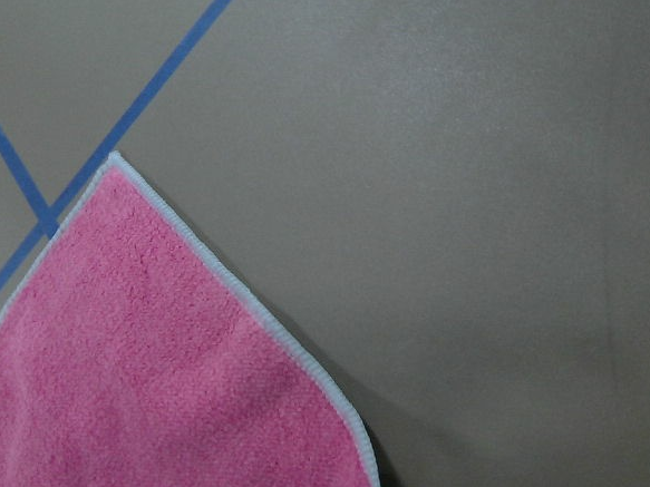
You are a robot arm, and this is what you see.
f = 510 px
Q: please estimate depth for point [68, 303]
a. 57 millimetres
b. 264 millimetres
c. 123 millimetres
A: b
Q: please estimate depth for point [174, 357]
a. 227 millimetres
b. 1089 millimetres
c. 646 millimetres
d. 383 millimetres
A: a
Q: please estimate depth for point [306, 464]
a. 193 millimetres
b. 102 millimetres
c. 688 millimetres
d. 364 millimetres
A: a
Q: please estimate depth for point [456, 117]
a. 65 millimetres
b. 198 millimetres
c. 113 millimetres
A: b
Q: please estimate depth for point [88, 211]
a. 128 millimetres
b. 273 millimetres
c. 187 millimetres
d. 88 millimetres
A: b
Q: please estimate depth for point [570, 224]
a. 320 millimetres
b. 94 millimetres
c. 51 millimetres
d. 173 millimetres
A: d
